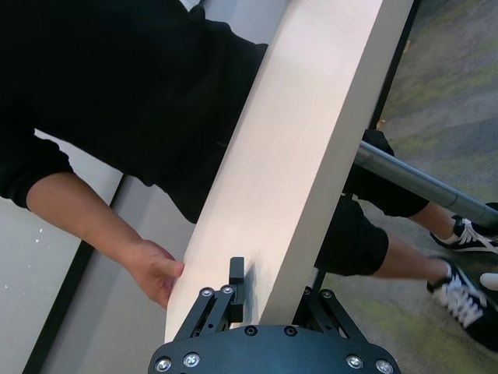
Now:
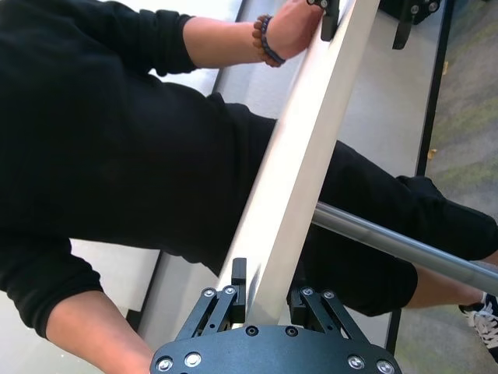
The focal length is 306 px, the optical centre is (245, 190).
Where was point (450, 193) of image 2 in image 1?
hidden
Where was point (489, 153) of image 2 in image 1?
[424, 128]
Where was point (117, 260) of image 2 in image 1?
hidden
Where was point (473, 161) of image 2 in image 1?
[410, 133]
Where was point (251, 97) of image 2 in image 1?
hidden
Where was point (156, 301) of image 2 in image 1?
hidden
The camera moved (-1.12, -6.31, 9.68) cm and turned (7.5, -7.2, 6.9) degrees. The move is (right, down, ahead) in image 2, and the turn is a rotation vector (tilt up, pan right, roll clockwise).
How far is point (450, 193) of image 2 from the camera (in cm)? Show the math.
In image 1: hidden, so can't triangulate
Depth by eye ≈ 122.1 cm
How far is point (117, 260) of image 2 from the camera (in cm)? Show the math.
In image 1: hidden, so can't triangulate
Depth by eye ≈ 110.6 cm
